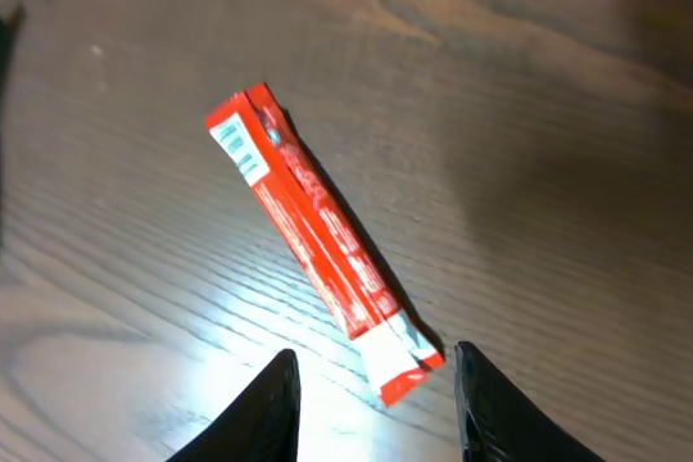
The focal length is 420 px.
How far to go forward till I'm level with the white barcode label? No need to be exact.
approx. 0.12m
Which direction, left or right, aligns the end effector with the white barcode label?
left
